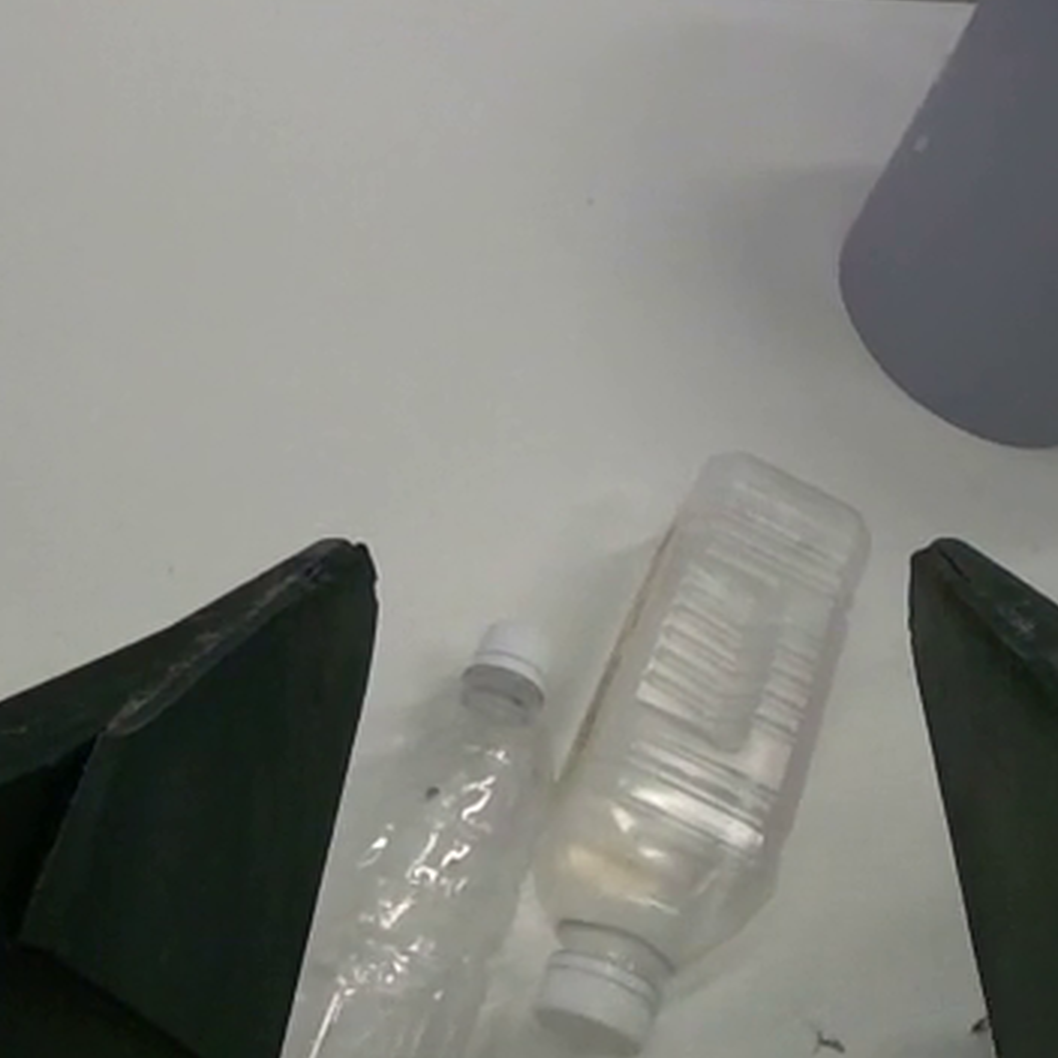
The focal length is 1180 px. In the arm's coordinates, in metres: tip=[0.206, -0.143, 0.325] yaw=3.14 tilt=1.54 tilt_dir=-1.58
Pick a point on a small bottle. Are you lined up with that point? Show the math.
Small bottle: pixel (395, 987)
Going straight down, the gripper lands at: (321, 1025)
Offset right in the image: about 0.023 m
Offset up in the image: about 0.014 m
Image right, in the arm's axes = (cos(yaw), sin(yaw)) = (cos(3.14), sin(3.14)) = (-1.000, 0.002)
Image up, in the arm's axes = (-sin(yaw), cos(yaw)) = (-0.002, -1.000)
Move = offset right * image right + offset up * image up = 0.023 * (-1.000, 0.002) + 0.014 * (-0.002, -1.000) = (-0.023, -0.014) m
Target = tip + move = (0.206, -0.143) + (-0.023, -0.014) = (0.183, -0.157) m
Length of the move = sqrt((-0.023)^2 + (-0.014)^2) = 0.027 m
Lined up (within 0.02 m)? 0.027 >= 0.02, so no
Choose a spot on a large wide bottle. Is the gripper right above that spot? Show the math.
Large wide bottle: pixel (656, 867)
Going straight down, the gripper lands at: (321, 1025)
Offset right in the image: about 0.093 m
Offset up in the image: about 0.043 m
Image right, in the arm's axes = (cos(yaw), sin(yaw)) = (cos(3.14), sin(3.14)) = (-1.000, 0.002)
Image up, in the arm's axes = (-sin(yaw), cos(yaw)) = (-0.002, -1.000)
Move = offset right * image right + offset up * image up = 0.093 * (-1.000, 0.002) + 0.043 * (-0.002, -1.000) = (-0.093, -0.043) m
Target = tip + move = (0.206, -0.143) + (-0.093, -0.043) = (0.113, -0.186) m
Length of the move = sqrt((-0.093)^2 + (-0.043)^2) = 0.102 m
Lined up (within 0.02 m)? 0.102 >= 0.02, so no
